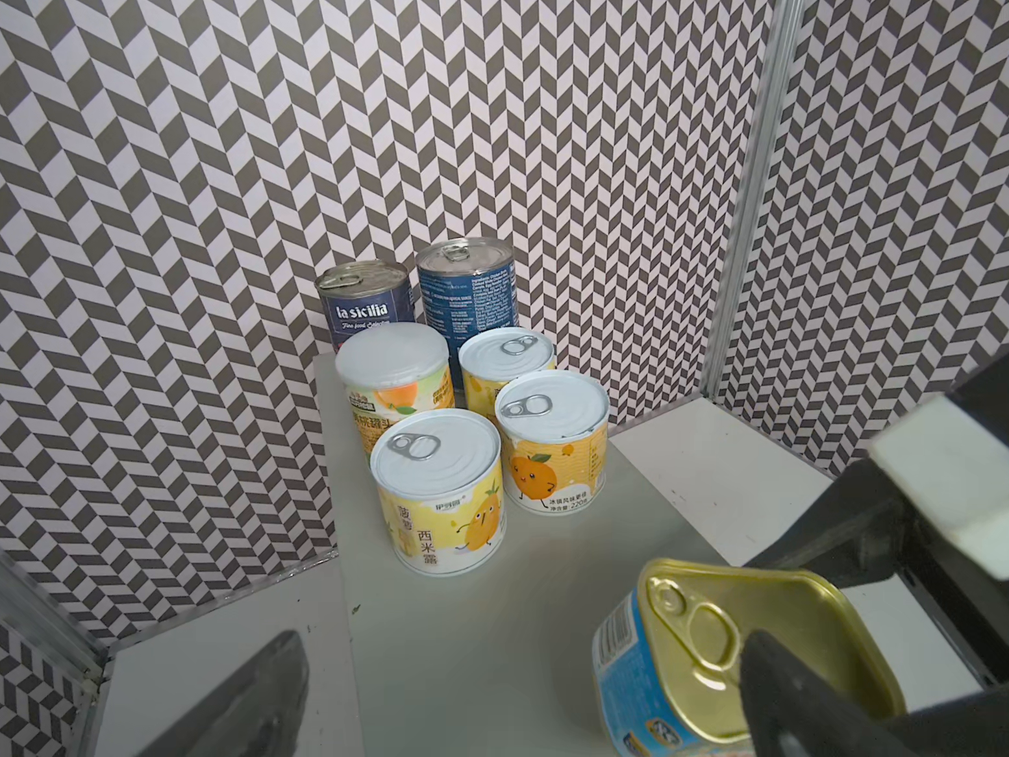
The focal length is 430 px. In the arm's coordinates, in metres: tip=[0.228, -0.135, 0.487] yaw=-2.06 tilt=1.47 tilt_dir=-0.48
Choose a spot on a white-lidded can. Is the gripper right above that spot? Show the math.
White-lidded can: pixel (438, 452)
Where the gripper would land: below the image
Offset right in the image ~ -0.047 m
Offset up in the image ~ 0.150 m
Image right, in the arm's axes = (cos(yaw), sin(yaw)) = (cos(-2.06), sin(-2.06)) = (-0.470, -0.883)
Image up, in the arm's axes = (-sin(yaw), cos(yaw)) = (0.883, -0.470)
Move = offset right * image right + offset up * image up = -0.047 * (-0.470, -0.883) + 0.150 * (0.883, -0.470) = (0.155, -0.029) m
Goal = tip + move = (0.228, -0.135) + (0.155, -0.029) = (0.383, -0.164) m
Length of the move = sqrt(0.155**2 + (-0.029)**2) = 0.158 m
Lined up (within 0.02 m)? 0.158 >= 0.02, so no
